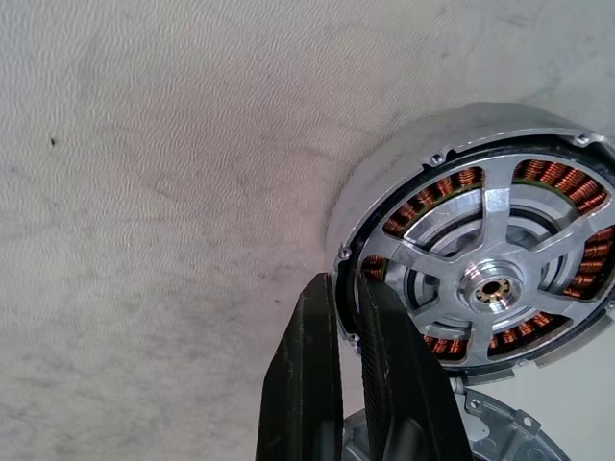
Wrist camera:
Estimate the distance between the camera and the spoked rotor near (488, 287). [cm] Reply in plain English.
10.7 centimeters, roughly.
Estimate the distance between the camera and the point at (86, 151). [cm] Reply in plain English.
10.5 centimeters, roughly.
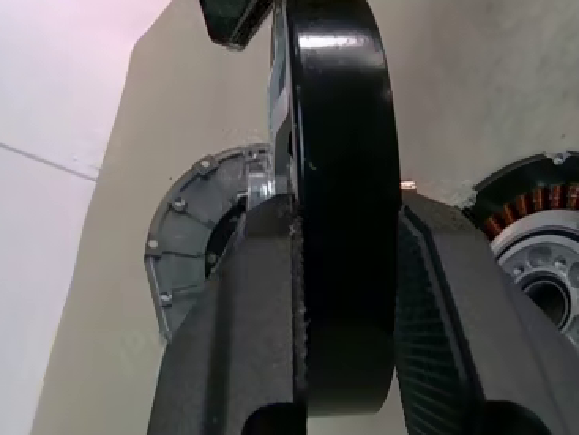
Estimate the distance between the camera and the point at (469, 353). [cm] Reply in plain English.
6.5 centimeters, roughly.
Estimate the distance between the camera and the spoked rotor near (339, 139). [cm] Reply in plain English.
9.2 centimeters, roughly.
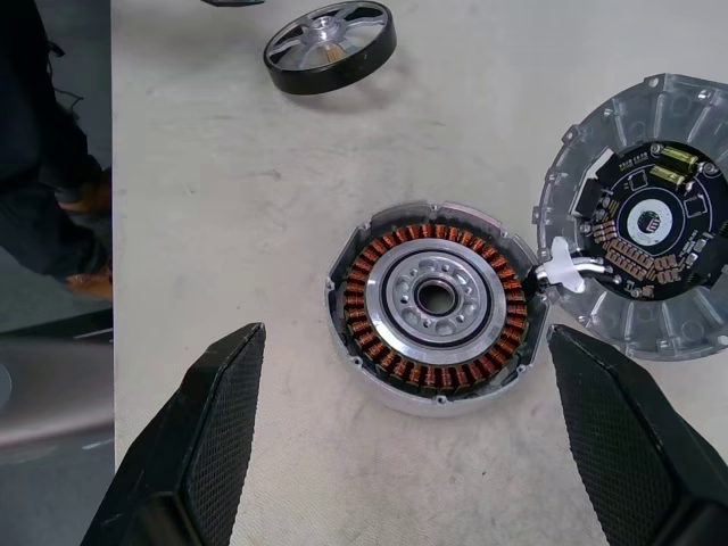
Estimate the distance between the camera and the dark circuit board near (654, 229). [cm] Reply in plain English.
14.5 centimeters, roughly.
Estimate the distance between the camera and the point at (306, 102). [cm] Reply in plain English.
27.9 centimeters, roughly.
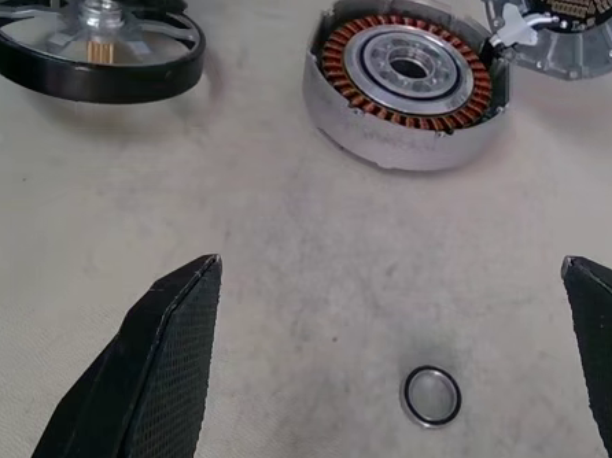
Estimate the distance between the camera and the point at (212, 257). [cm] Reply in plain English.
10.4 centimeters, roughly.
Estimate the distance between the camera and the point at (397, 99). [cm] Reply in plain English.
21.5 centimeters, roughly.
